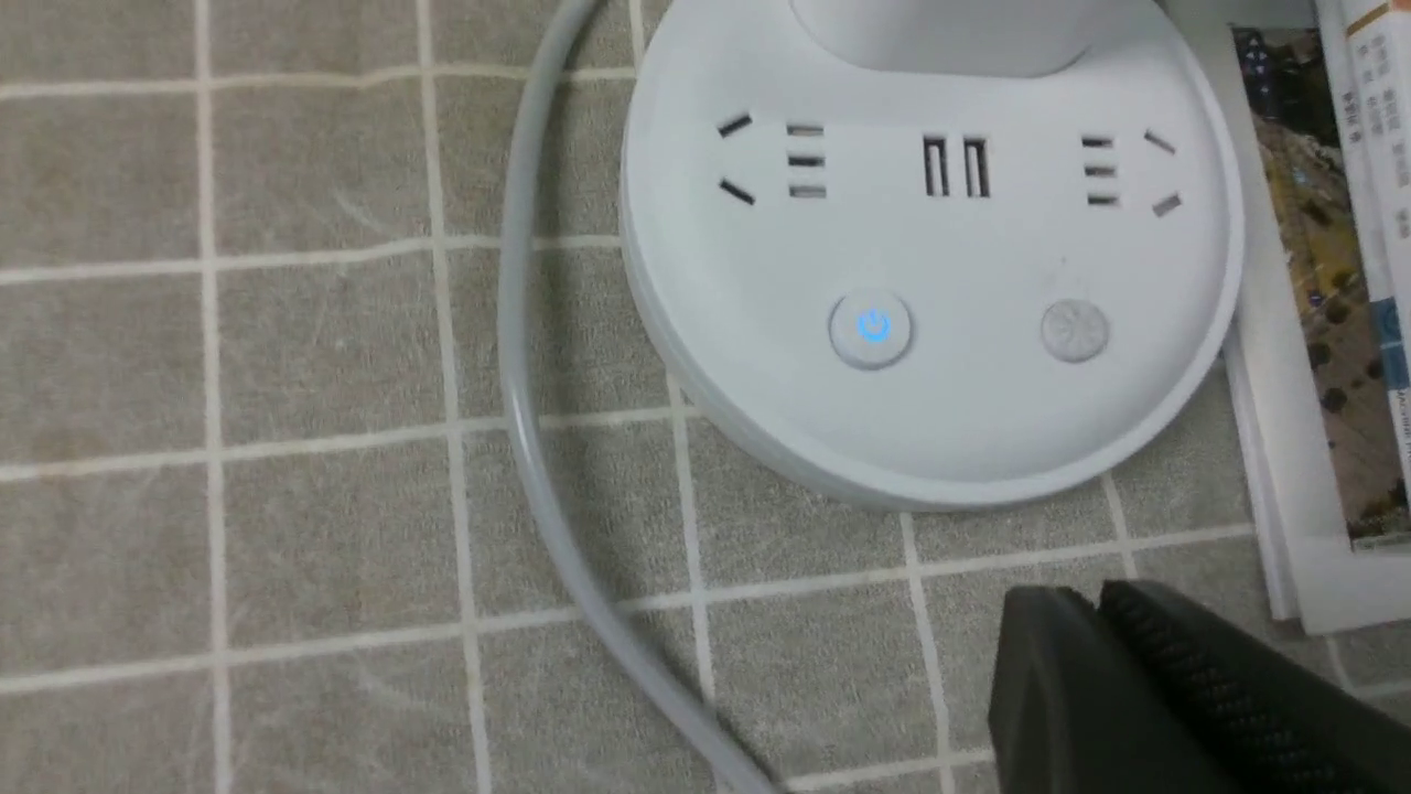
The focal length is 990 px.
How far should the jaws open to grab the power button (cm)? approximately 1.6 centimetres
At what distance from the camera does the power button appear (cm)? approximately 19.6 centimetres
